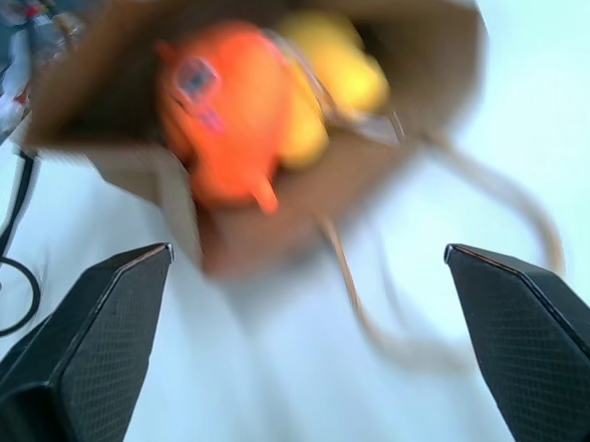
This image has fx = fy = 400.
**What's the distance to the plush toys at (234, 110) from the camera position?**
Approx. 18.8 centimetres.

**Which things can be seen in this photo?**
Brown open container, orange and yellow toy-like items, rope, black cable, gripper fingers

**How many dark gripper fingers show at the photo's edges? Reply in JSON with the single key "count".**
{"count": 2}

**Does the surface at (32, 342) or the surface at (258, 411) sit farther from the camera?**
The surface at (258, 411).

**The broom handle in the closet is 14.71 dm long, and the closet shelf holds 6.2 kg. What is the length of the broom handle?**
14.71 dm

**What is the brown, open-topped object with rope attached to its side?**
A box or bag

